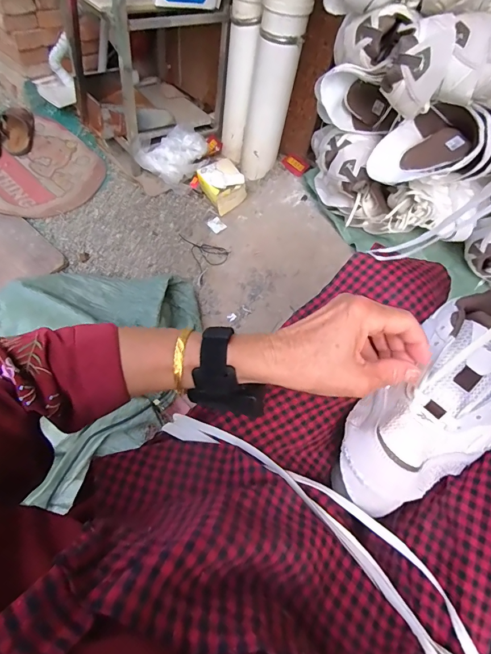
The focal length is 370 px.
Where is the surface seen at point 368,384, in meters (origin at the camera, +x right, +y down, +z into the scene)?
(0.093, 0.042, 0.290)

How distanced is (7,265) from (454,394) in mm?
995

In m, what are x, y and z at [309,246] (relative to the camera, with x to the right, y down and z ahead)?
(0.173, -0.225, 1.005)

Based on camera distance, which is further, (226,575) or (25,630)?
(226,575)

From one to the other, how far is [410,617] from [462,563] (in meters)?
0.060

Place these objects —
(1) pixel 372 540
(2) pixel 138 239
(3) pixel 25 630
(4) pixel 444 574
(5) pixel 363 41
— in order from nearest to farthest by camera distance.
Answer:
(3) pixel 25 630, (4) pixel 444 574, (1) pixel 372 540, (5) pixel 363 41, (2) pixel 138 239

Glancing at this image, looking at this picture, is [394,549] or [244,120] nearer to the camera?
[394,549]

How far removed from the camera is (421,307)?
0.395 metres

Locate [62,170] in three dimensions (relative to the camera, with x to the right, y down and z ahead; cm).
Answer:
(-60.8, -52.1, 115.8)

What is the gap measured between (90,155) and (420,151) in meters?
1.039

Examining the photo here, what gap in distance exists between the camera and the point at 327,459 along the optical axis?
40.8 centimetres

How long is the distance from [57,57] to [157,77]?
35.6 centimetres

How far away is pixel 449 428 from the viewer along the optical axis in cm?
33.9

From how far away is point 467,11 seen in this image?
2.036 ft

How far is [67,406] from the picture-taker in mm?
290

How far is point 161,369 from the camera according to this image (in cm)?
29.4

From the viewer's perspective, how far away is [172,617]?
0.202 meters

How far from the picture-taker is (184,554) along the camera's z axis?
0.220m

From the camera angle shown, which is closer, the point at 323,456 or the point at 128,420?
the point at 323,456

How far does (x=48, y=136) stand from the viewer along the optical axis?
47.61 inches

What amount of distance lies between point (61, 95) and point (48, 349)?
136.9 centimetres

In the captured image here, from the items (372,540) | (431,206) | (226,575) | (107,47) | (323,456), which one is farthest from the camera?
(107,47)

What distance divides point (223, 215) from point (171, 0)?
56.3 cm
